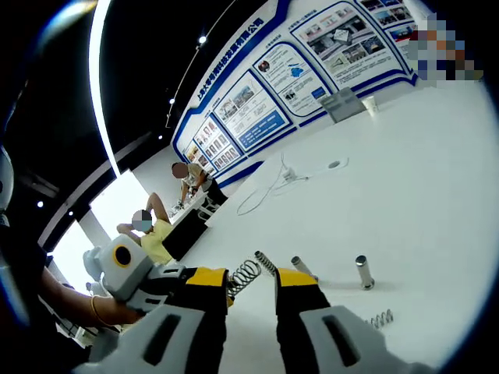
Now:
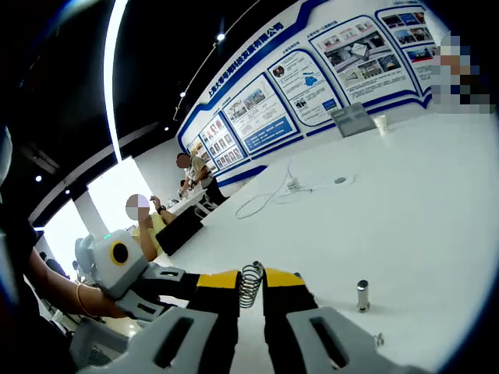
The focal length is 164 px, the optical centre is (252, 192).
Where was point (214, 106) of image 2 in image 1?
[205, 108]
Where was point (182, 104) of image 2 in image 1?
[173, 111]
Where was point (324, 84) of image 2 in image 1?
[311, 73]
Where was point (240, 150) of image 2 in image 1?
[236, 149]
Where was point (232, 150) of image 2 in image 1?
[228, 150]
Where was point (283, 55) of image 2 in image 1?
[266, 50]
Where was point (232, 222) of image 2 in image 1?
[234, 219]
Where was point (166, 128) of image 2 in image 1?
[160, 137]
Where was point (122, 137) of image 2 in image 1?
[118, 151]
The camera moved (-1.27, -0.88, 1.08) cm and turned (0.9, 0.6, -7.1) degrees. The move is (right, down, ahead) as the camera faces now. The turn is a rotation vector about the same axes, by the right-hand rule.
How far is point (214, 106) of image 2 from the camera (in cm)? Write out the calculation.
Same point in image 1: (205, 108)
Lens distortion: too large to triangulate
Depth ≈ 287.4 cm
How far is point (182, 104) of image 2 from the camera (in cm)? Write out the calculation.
Same point in image 1: (173, 111)
Lens distortion: too large to triangulate
Depth ≈ 342.7 cm
